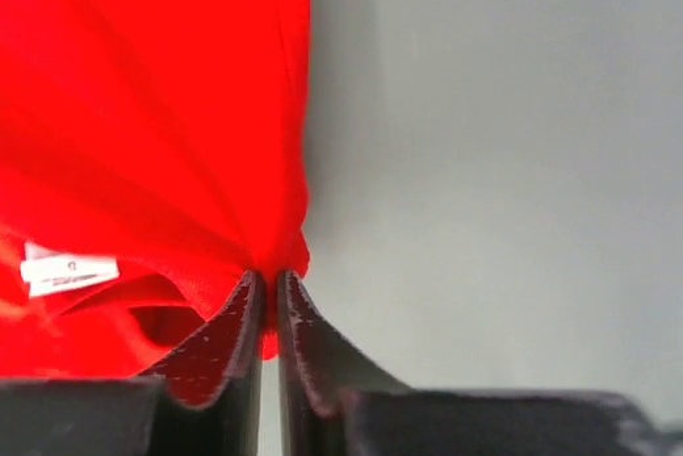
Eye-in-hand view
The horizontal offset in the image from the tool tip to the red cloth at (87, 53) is 2.0 inches to the left.
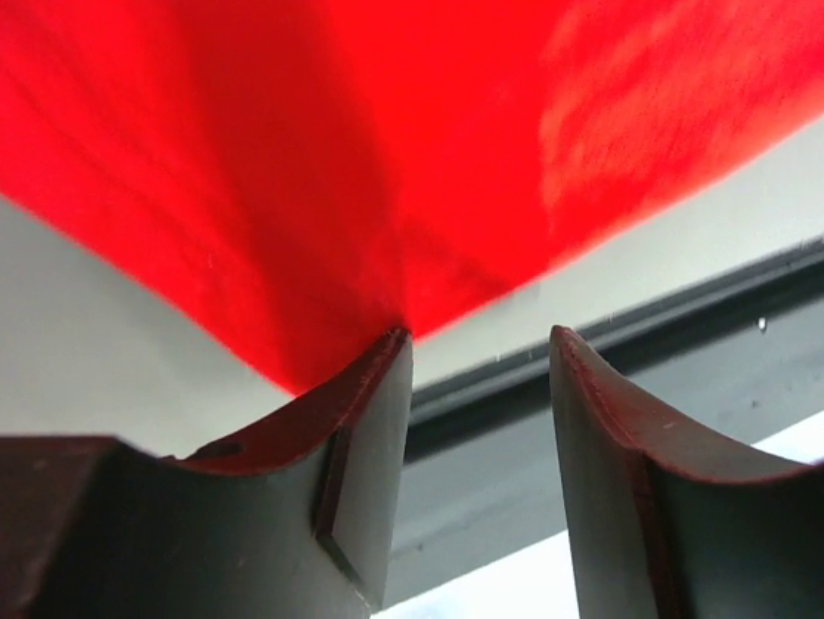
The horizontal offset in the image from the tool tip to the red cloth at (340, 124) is 1.0 inches to the left.
